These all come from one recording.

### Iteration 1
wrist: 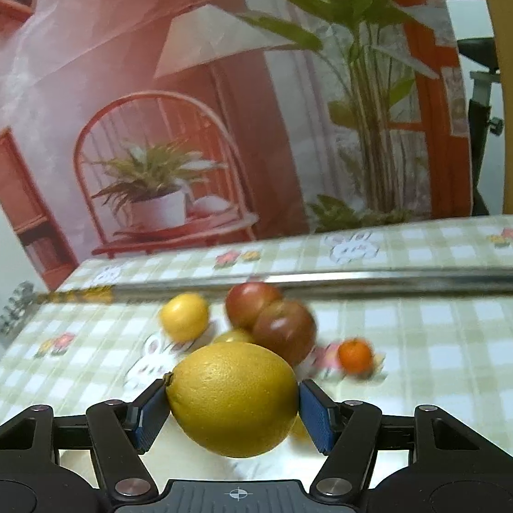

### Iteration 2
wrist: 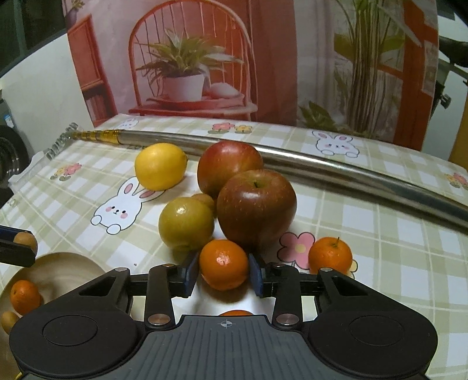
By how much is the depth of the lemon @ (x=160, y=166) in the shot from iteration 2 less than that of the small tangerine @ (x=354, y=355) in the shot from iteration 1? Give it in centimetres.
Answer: 6.9 centimeters
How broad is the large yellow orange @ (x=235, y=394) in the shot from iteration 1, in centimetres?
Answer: 5.3 centimeters
